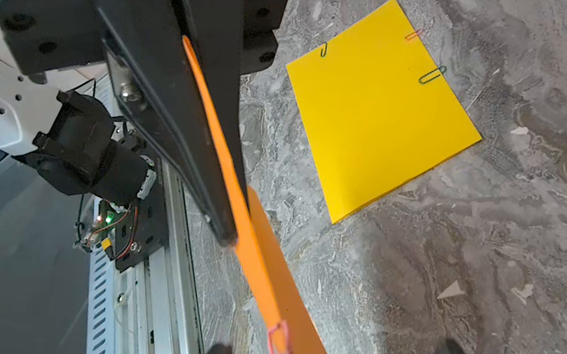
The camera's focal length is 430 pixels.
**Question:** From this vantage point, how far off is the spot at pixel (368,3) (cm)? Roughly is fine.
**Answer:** 50

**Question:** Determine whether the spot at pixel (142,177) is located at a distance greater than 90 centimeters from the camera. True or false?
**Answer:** false

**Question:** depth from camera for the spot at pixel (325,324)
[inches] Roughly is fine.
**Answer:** 14

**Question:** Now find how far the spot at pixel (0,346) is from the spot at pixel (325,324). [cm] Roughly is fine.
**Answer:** 46

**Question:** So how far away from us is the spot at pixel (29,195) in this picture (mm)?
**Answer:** 750

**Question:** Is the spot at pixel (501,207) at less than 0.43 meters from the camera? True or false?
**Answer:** true

